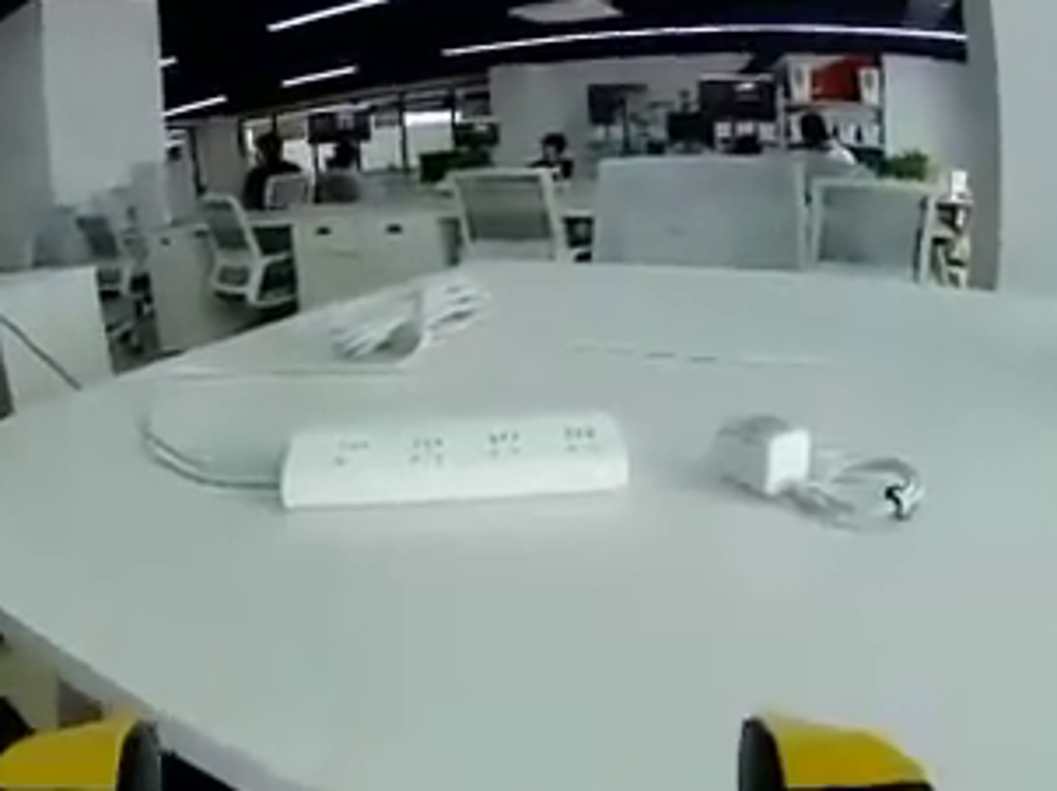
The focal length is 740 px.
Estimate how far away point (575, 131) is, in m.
5.042
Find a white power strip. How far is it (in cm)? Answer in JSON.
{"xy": [407, 463], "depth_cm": 43.1}
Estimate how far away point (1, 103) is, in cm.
434.3
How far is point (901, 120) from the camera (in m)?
4.611
